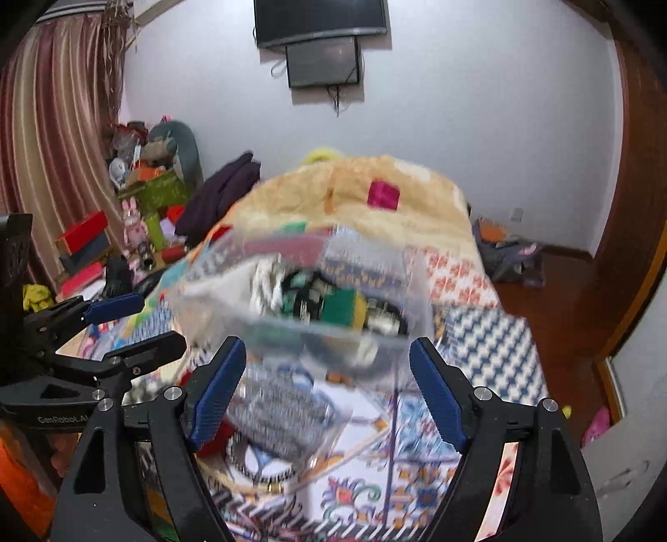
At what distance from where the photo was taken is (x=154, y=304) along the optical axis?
55.8 centimetres

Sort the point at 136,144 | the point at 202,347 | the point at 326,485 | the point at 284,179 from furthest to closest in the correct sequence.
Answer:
1. the point at 136,144
2. the point at 284,179
3. the point at 202,347
4. the point at 326,485

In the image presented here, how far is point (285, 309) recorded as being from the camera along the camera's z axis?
0.27 metres

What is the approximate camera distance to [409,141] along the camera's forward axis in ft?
4.12

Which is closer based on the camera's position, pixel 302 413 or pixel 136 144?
pixel 302 413

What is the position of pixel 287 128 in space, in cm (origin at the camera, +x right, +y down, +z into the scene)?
(-23.0, -88.7, 135.2)

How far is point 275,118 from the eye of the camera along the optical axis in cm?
132.4

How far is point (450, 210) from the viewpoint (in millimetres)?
653

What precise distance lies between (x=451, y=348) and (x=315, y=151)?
56.41 inches

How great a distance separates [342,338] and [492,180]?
1571 mm

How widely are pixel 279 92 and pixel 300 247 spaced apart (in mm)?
1347

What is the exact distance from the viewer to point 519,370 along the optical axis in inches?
8.85

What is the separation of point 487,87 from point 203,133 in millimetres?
1819

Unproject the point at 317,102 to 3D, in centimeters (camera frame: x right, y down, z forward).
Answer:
(-4.6, -98.8, 122.6)

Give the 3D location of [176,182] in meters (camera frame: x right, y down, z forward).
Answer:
(-1.007, -0.631, 1.441)

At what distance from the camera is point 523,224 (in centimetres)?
132.6

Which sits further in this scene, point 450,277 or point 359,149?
point 359,149

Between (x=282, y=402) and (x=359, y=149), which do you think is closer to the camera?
(x=282, y=402)

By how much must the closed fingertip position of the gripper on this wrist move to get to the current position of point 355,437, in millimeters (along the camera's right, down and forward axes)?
(25, 101, 60)

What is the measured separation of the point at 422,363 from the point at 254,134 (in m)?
1.68

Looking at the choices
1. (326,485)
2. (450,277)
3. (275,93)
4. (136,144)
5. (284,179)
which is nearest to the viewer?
(326,485)

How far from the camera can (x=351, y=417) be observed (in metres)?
0.20

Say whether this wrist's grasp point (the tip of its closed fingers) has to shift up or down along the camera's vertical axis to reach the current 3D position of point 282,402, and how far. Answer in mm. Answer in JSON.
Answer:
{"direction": "down", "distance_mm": 57}

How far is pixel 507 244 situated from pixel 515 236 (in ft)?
0.38

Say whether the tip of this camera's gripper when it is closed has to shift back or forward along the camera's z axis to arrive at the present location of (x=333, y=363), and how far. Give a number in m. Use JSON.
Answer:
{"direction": "forward", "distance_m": 0.096}

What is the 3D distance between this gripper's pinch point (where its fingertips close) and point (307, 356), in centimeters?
10.6

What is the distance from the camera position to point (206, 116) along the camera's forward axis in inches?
53.55
